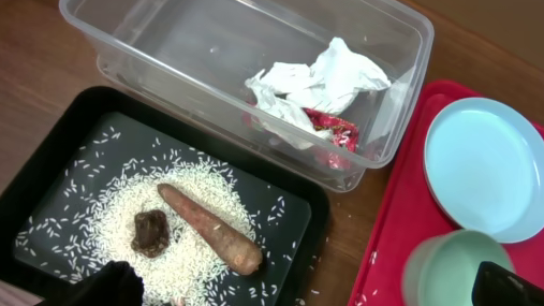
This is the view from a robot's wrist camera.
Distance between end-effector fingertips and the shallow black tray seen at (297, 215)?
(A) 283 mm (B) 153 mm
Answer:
A
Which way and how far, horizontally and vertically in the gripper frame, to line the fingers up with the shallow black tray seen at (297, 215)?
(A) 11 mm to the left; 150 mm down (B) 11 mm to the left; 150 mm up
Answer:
A
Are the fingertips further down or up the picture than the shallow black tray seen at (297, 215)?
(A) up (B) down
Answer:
B
